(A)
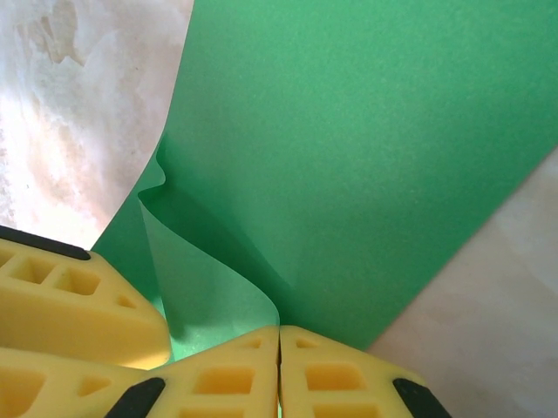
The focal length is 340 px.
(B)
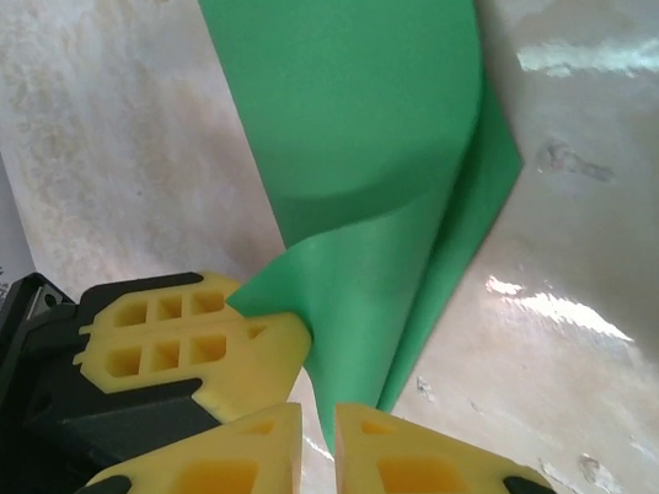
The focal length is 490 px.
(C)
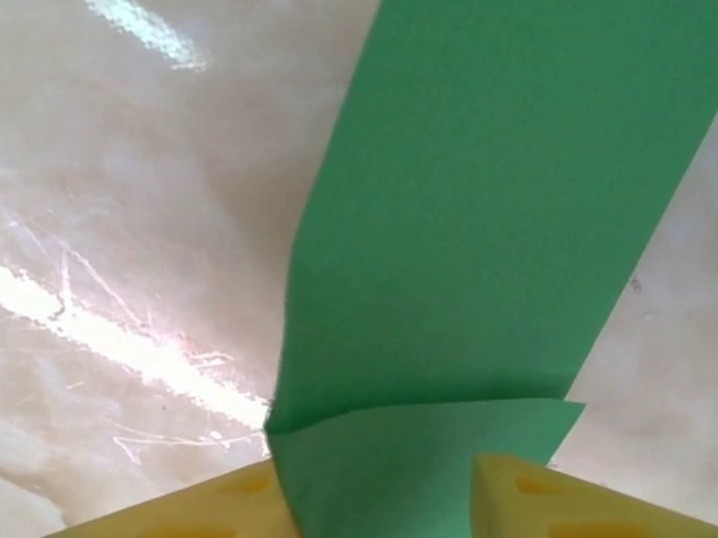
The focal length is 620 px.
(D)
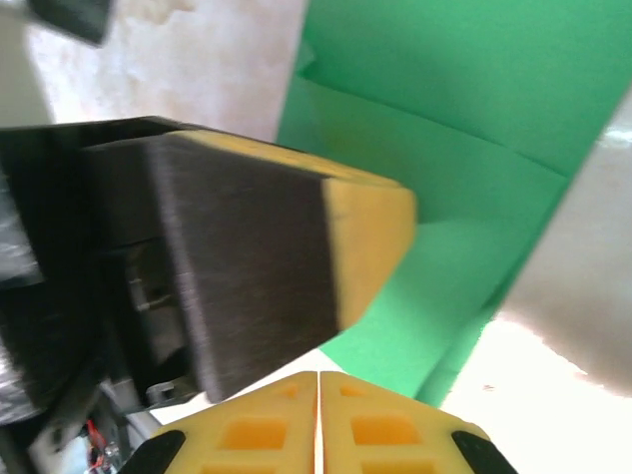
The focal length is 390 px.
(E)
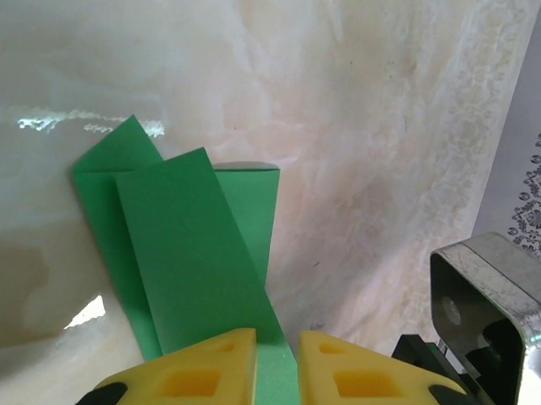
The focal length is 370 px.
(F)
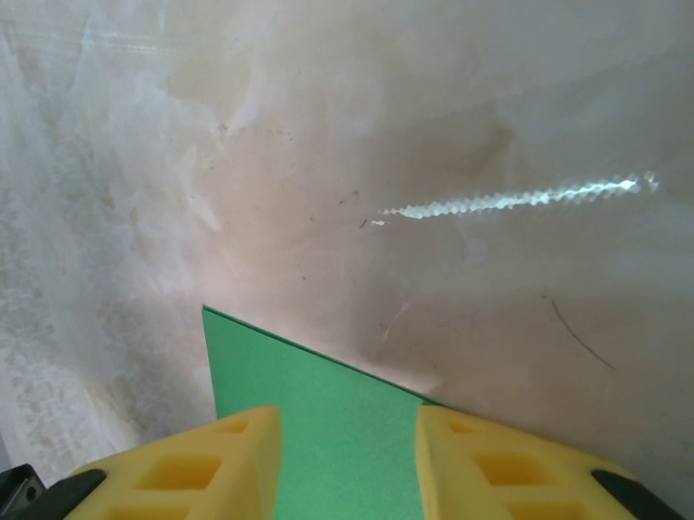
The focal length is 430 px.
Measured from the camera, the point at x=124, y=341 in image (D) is 8.1 cm away.
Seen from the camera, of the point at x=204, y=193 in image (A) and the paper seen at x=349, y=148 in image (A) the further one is the point at x=204, y=193 in image (A).
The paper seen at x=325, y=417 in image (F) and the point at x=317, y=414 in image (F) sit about 0.3 cm from each other.
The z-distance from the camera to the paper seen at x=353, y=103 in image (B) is 12.9 cm.
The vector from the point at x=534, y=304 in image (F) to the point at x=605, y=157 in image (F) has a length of 2.5 cm.
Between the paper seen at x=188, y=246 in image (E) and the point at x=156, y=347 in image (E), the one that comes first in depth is the paper seen at x=188, y=246 in image (E).
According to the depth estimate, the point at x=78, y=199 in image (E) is 8.2 cm from the camera.
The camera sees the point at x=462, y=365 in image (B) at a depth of 12.7 cm.
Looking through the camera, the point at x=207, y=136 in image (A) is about 10.2 cm away.
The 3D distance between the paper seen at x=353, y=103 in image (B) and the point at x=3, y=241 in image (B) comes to 63.4 cm.
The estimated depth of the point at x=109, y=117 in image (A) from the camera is 14.1 cm.
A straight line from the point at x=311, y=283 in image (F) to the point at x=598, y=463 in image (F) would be 6.5 cm long.
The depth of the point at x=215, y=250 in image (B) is 21.5 cm.
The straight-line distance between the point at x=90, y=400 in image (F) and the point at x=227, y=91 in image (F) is 21.6 cm.
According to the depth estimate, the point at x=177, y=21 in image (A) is 10.3 cm from the camera.
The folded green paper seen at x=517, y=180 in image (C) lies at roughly 12.6 cm from the camera.
